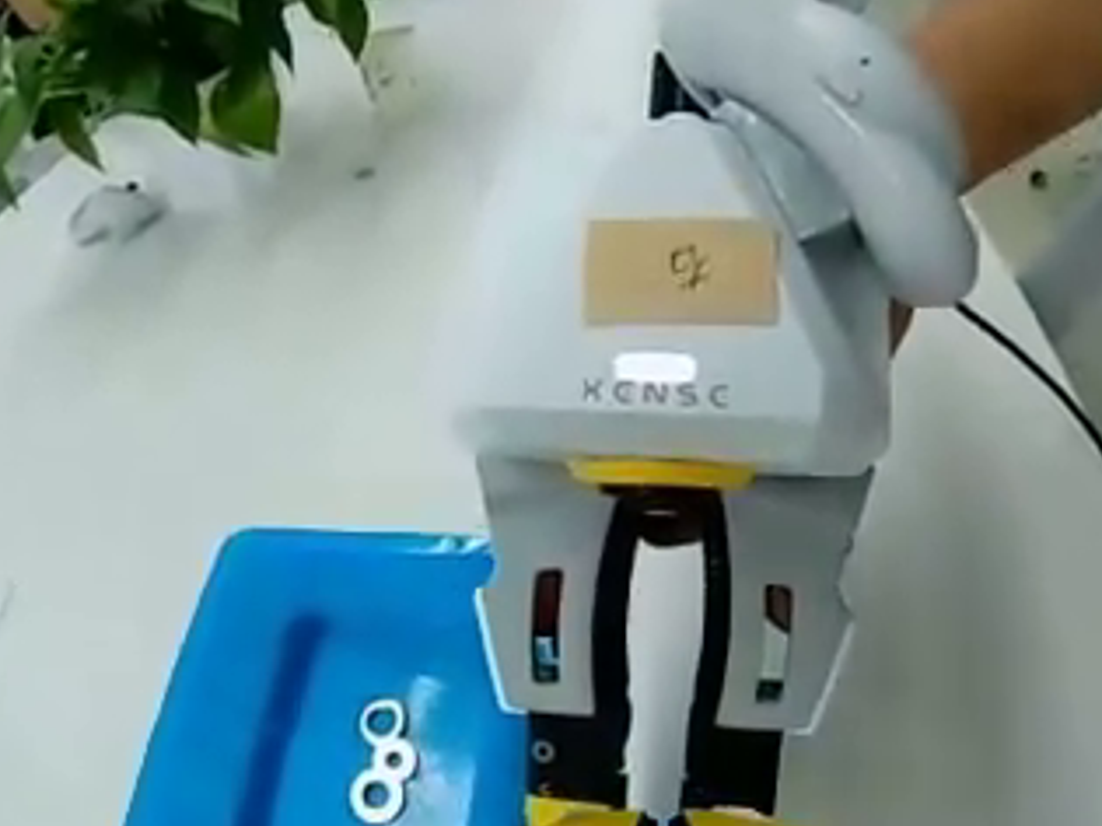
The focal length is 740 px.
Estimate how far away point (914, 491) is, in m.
0.313
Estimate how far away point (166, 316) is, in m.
0.441
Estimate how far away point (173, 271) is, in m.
0.485
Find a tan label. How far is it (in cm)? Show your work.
Pixel: (648, 267)
Endpoints: (585, 271), (774, 271)
Span in the image = 774 - 585 = 189 px
True span ~ 2.5 cm
Depth = focal length * true span / span in the image = 740 * 2.5 / 189 = 9.8 cm
